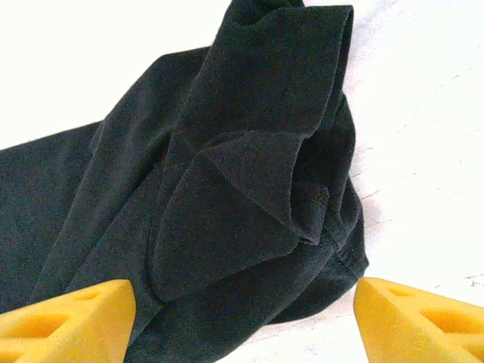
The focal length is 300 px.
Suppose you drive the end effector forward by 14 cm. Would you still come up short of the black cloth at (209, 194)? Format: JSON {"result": false}
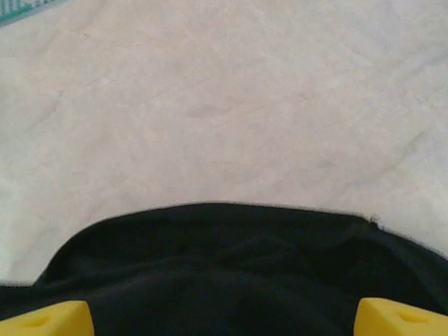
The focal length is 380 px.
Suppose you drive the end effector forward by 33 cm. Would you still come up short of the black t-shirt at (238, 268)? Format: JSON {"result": false}
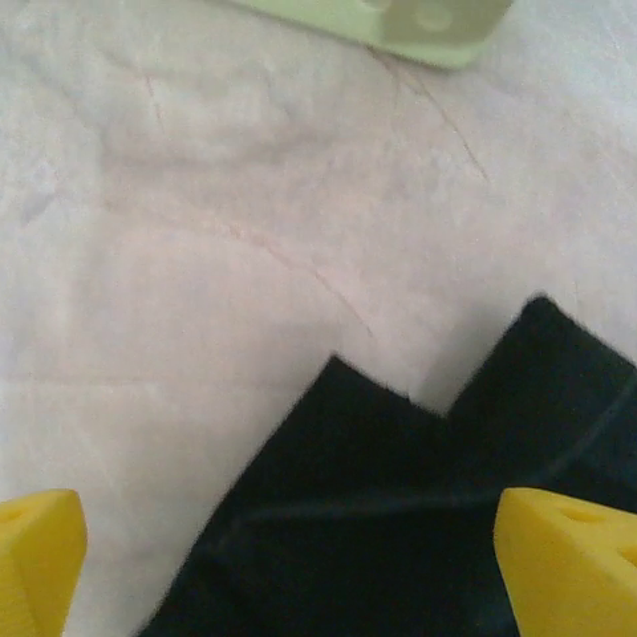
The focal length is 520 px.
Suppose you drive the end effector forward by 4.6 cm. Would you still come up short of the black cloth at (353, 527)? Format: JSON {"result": false}
